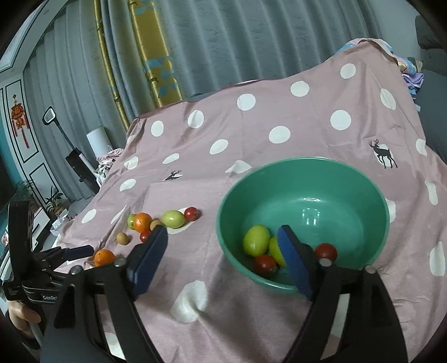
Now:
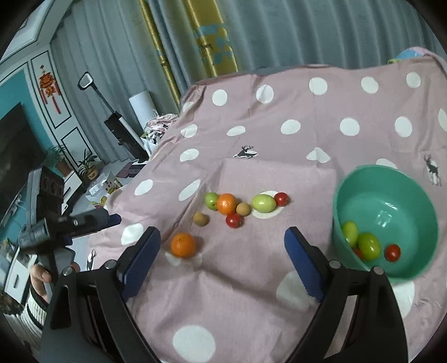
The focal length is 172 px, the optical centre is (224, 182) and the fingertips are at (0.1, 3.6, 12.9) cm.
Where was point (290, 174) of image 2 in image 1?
[204, 189]
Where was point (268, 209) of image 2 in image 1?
[176, 224]
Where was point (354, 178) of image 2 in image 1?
[260, 179]
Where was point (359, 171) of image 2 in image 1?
[264, 169]
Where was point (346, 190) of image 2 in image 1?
[253, 193]
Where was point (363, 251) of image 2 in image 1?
[274, 256]
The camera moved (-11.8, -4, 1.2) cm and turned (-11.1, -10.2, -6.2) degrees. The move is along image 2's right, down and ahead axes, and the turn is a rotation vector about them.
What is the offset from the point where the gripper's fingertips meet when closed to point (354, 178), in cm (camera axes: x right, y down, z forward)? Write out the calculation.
Match in image 1: (260, 179)
Lens distortion: too large to triangulate
Depth by eye ≈ 22.8 cm
Right of the camera ≈ 21.7 cm
Down from the camera ≈ -0.6 cm
From the fingertips = (right, down, depth) − fingertips = (21.7, -0.6, 22.8) − (0.1, 3.6, 12.9) = (21.6, -4.2, 9.9) cm
Between the fingers? no
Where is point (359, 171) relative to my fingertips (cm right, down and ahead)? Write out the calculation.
Match in image 1: (264, 169)
Lens distortion: too large to triangulate
Depth by eye ≈ 22.3 cm
Right of the camera ≈ 22.8 cm
Down from the camera ≈ -1.9 cm
From the fingertips = (right, down, depth) − fingertips = (22.8, -1.9, 22.3) − (0.1, 3.6, 12.9) = (22.7, -5.5, 9.4) cm
Between the fingers? no
